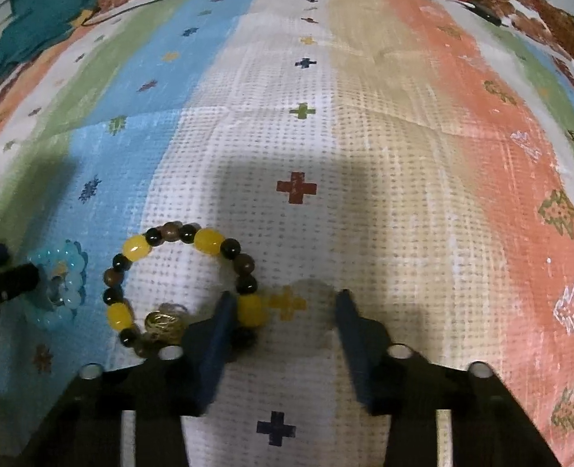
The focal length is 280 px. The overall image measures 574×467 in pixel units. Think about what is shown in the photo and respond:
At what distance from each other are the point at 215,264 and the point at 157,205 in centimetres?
5.1

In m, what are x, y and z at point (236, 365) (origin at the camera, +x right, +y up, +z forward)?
(-0.022, -0.056, 0.108)

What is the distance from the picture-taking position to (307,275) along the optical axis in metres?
0.12

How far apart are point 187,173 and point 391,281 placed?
4.83 inches

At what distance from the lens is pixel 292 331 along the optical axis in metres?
0.11

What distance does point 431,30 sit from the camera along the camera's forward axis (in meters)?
0.25

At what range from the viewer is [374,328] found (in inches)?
3.42

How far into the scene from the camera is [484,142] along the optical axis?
6.18 inches

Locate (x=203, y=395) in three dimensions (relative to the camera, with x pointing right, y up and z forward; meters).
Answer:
(-0.023, -0.044, 0.065)

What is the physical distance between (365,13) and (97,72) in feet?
1.11

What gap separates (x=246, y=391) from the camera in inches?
4.07

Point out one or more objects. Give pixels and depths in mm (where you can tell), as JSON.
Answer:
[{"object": "turquoise bracelet", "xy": [61, 286]}, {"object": "gold charm", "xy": [163, 323], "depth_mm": 113}]

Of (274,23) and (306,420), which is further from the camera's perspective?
(274,23)

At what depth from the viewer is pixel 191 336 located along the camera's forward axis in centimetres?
8.3

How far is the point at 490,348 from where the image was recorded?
0.338 feet

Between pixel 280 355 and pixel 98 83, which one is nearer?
pixel 280 355

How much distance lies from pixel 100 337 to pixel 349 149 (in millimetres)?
171

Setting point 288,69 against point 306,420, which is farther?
point 288,69
